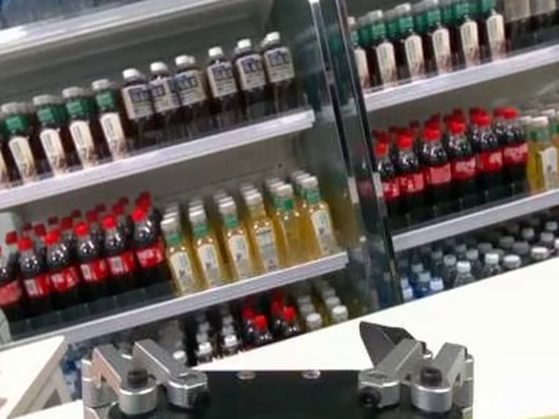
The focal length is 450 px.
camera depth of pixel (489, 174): 118 centimetres
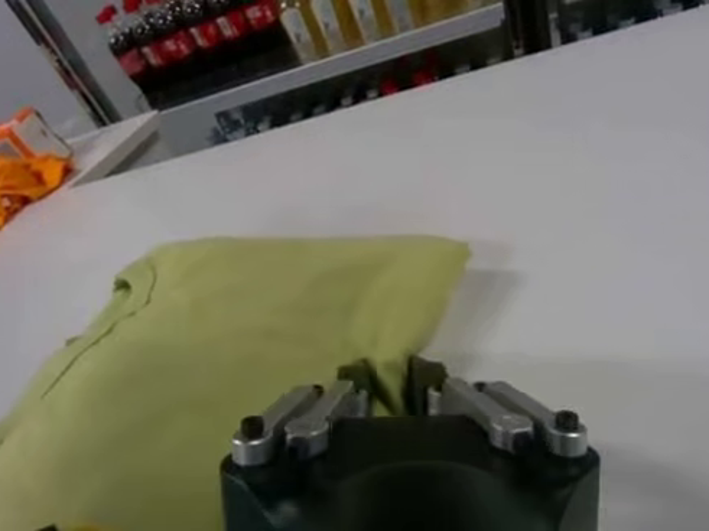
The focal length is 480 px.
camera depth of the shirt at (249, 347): 27 centimetres
